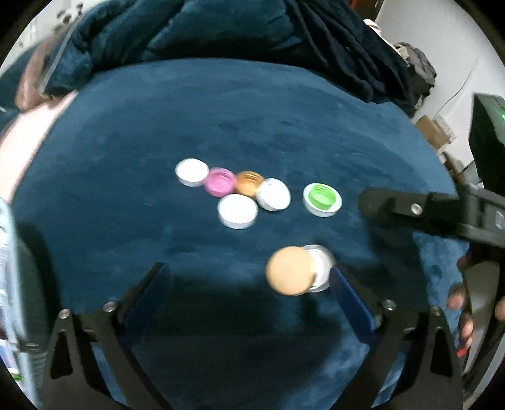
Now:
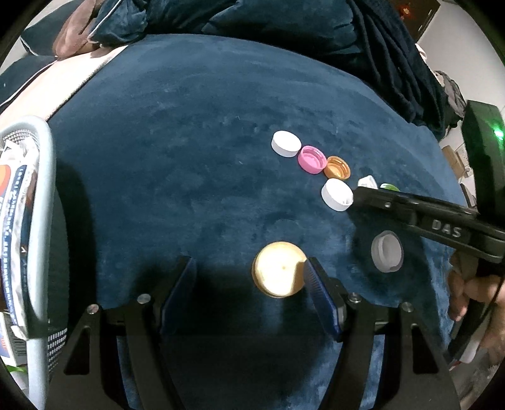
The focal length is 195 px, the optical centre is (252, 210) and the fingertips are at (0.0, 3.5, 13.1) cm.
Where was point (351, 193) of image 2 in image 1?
[257, 209]
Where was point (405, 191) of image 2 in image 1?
[353, 185]
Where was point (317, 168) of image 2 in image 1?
[224, 190]
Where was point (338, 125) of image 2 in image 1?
[265, 130]
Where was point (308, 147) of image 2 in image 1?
[215, 169]
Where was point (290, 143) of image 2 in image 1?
[195, 171]
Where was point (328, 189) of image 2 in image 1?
[221, 210]
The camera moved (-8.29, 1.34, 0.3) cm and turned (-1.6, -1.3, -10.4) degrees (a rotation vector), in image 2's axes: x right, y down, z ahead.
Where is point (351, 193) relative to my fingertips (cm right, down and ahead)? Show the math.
In image 1: (257, 209)
Lens distortion: too large to triangulate
Depth ≈ 17.1 cm
Right of the camera ≈ 9.7 cm
Down from the camera ≈ -1.6 cm
Offset = (right, down, depth) − fingertips = (9.7, -1.6, 17.1) − (0.0, 3.5, 13.1) = (9.7, -5.1, 4.0) cm
Is that point where the fingertips would close? no
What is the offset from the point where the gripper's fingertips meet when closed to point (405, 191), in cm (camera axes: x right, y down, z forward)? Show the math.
In image 1: (353, 185)
Lens distortion: too large to triangulate
Depth ≈ 21.7 cm
Right of the camera ≈ 22.2 cm
Down from the camera ≈ -2.8 cm
Offset = (right, down, depth) − fingertips = (22.2, -2.8, 21.7) − (0.0, 3.5, 13.1) = (22.2, -6.3, 8.6) cm
Is that point where the fingertips would close? no
